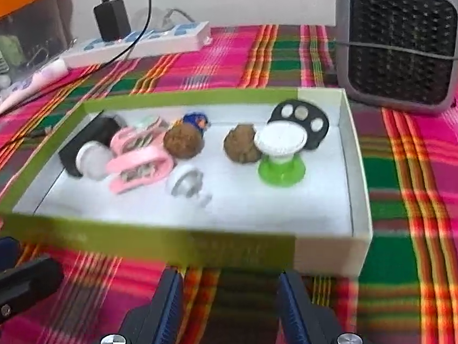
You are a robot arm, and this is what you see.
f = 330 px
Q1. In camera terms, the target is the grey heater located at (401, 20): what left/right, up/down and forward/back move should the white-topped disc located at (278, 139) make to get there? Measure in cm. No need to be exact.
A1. Right by 11 centimeters, up by 10 centimeters, forward by 0 centimeters

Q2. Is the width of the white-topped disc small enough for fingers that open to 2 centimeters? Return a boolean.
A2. False

